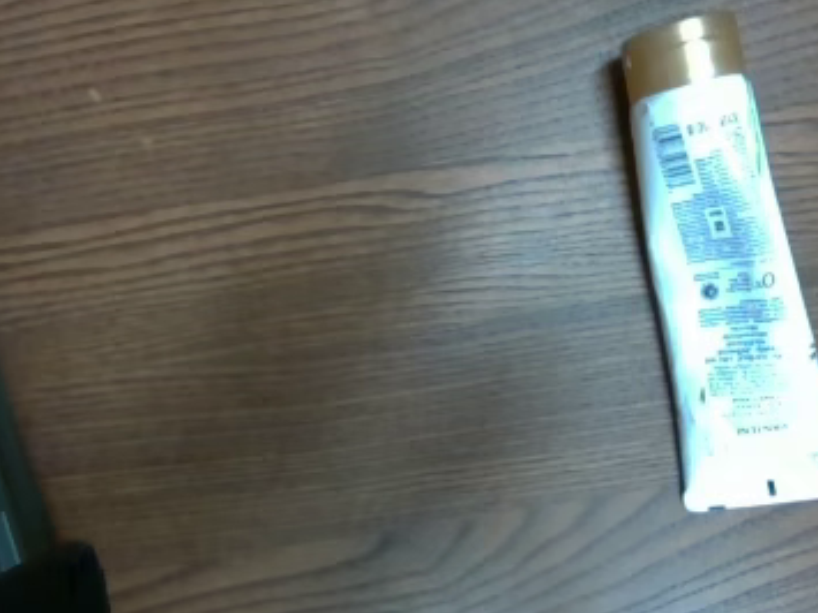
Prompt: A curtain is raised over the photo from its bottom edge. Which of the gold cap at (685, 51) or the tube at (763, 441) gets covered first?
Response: The tube.

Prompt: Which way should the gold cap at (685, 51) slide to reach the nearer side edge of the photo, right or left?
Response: Right.

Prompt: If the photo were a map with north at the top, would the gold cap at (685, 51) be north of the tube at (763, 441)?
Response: Yes.

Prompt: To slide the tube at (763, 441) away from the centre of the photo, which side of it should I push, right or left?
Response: Left.

